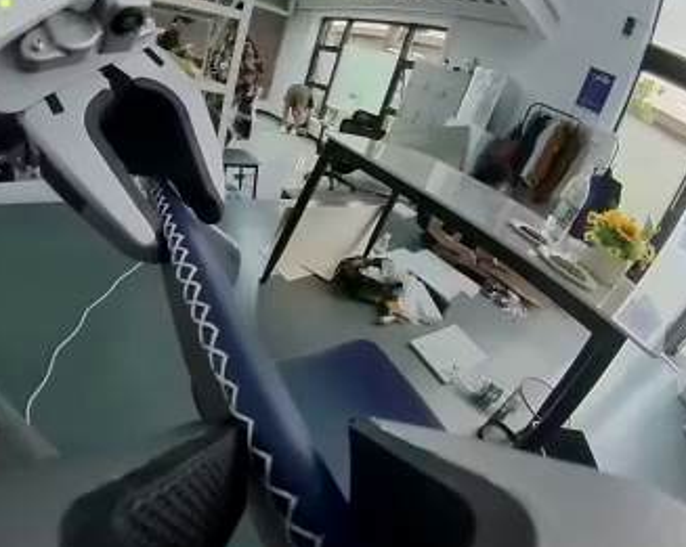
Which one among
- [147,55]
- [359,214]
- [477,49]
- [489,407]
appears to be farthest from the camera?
[477,49]

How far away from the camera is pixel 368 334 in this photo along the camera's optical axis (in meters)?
1.435

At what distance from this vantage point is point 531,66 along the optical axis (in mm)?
3180

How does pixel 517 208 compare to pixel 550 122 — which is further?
pixel 550 122

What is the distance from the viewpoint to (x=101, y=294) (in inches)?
40.61

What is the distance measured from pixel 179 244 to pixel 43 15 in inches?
5.13

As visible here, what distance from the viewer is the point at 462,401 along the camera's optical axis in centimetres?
130.2

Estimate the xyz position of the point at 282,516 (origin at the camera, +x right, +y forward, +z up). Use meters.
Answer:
(-0.017, 0.085, -0.077)

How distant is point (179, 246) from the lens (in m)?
0.145

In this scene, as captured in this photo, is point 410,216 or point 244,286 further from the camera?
point 410,216

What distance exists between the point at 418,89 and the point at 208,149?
4.619 metres

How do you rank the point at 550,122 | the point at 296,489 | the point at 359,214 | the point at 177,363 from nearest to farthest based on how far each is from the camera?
the point at 296,489
the point at 177,363
the point at 359,214
the point at 550,122

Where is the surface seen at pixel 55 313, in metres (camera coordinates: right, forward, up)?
(-1.045, 0.879, -0.157)

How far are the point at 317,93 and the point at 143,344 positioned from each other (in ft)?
21.041

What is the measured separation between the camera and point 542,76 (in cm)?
312.2

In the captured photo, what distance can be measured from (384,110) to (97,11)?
18.740 feet

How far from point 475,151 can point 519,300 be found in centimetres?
200.3

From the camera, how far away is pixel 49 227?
1179 millimetres

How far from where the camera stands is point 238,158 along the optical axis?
94.30 inches

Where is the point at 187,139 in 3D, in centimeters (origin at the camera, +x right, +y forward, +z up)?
(-9.0, 16.3, 8.0)

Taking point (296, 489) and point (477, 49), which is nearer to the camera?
point (296, 489)

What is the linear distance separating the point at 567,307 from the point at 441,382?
2.715 ft

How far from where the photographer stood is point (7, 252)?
0.953m
